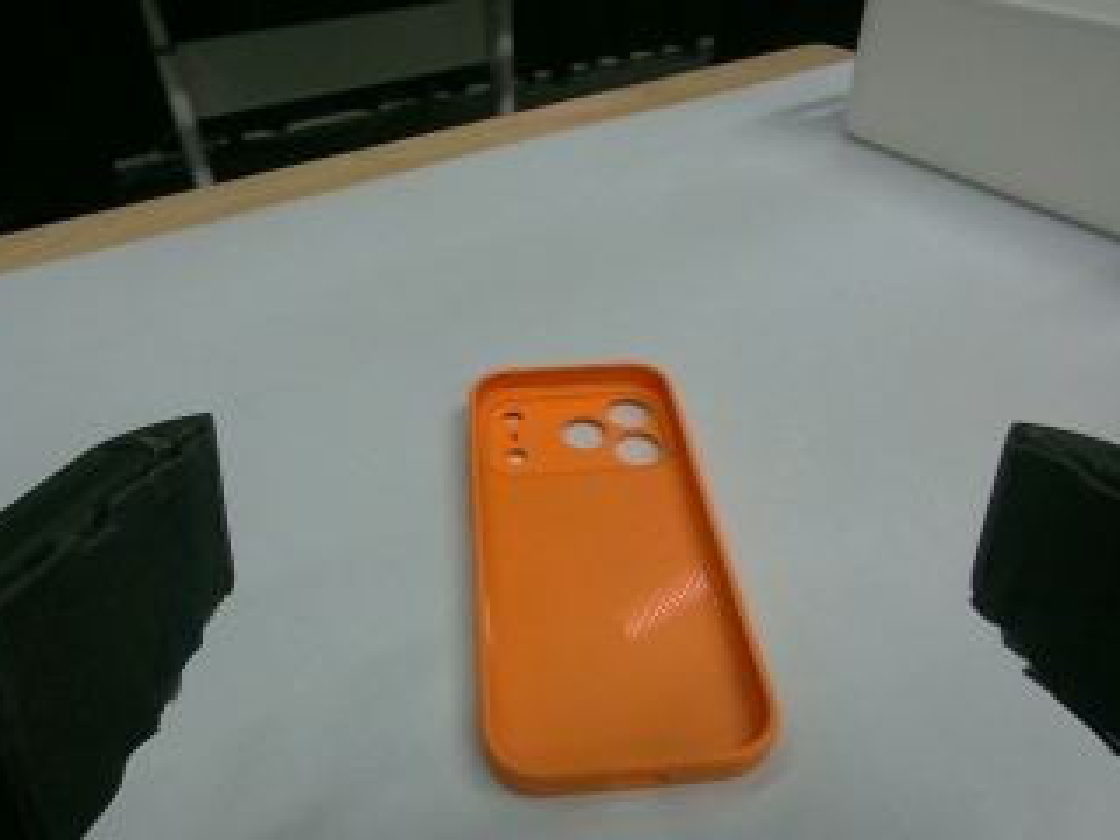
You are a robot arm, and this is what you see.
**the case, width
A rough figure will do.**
roughly 77 millimeters

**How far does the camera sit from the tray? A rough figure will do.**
Around 382 millimeters.

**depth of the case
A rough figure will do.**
Depth: 237 millimeters.

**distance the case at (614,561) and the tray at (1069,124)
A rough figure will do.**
346 millimeters or so.

